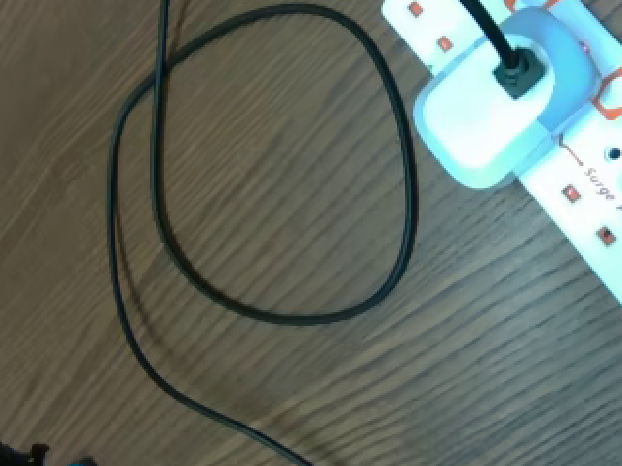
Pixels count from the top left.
Depth estimate for the spot at pixel x=350, y=271, please. Answer in centimetres. 33.9
Quick one: depth of the spot at pixel x=137, y=463 (centimetres)? 42.4
The spot at pixel x=532, y=346: less than 10 cm from camera? Return a boolean. false
For this image, determine the depth of the spot at pixel x=384, y=151. Answer in centimetres. 32.5
